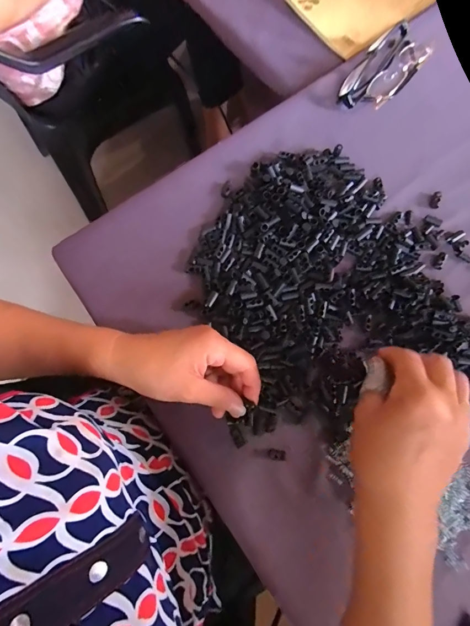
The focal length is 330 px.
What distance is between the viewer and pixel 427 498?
22.5cm

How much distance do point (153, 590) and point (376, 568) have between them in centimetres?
14.7

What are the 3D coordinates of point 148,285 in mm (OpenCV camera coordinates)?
(-95, -30, 363)

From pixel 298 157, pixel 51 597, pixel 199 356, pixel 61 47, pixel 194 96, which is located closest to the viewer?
pixel 51 597

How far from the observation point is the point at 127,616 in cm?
19.8

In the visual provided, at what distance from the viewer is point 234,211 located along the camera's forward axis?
0.38 metres

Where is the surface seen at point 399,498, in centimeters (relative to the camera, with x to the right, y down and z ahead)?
(10.9, 12.2, 21.8)

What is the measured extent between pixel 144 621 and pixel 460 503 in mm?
287

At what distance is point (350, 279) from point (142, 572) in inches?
12.37

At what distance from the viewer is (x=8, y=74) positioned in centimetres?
54.6

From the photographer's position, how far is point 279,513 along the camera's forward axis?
319 mm

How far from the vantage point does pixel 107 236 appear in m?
0.36

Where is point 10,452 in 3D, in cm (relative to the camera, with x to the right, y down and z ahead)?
(-13.4, 8.3, 19.9)

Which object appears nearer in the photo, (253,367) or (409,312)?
(253,367)

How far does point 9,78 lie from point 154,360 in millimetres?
606

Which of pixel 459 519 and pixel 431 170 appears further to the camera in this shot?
pixel 431 170

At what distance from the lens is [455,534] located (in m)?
0.31

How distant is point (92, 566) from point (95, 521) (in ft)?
0.08

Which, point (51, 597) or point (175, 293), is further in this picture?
point (175, 293)

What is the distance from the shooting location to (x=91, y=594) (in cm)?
19.2

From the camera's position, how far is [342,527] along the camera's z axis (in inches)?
11.78

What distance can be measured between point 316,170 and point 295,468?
1.070 feet

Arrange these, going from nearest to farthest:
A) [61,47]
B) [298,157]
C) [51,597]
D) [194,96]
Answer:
[51,597] < [298,157] < [61,47] < [194,96]
